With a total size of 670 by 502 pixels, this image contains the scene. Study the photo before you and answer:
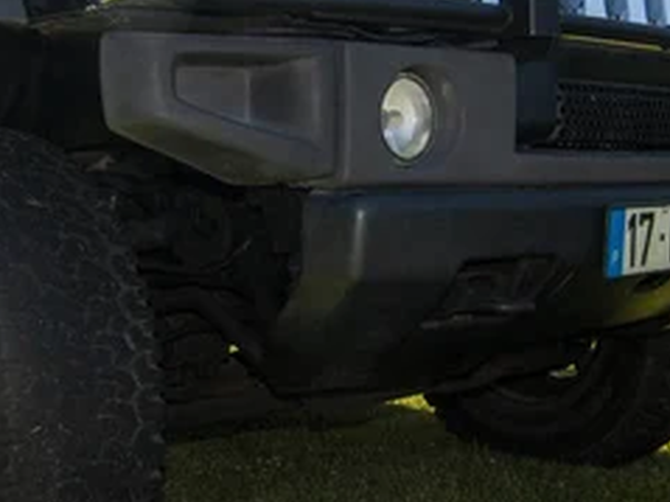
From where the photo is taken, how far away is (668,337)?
10.5ft

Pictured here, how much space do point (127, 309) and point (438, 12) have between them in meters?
0.65

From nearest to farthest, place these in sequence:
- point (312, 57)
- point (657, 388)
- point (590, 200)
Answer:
point (312, 57), point (590, 200), point (657, 388)

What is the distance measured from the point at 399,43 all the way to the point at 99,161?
0.72m

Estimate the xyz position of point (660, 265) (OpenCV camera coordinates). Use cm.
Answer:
(57, 2, 229)

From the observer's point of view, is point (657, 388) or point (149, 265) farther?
point (657, 388)

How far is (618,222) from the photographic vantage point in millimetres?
2178

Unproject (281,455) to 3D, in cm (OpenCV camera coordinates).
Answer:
(-15, 57, 358)

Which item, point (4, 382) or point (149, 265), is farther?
point (149, 265)

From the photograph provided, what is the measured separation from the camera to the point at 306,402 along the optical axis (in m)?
2.57

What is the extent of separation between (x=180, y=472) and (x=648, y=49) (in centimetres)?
172

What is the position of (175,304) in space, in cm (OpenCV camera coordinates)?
(-30, 10, 239)

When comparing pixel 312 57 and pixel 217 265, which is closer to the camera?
pixel 312 57

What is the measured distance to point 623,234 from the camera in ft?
7.19

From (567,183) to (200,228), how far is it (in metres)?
0.67

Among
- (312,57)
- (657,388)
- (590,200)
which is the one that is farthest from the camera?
(657,388)

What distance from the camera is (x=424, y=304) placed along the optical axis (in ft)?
6.53

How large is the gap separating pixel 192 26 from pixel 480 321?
779mm

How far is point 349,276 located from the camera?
1.84 meters

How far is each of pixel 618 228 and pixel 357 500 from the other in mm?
1221

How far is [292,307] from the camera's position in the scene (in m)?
1.96

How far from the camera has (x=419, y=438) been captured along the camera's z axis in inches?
152

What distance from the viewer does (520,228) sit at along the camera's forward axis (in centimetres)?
201
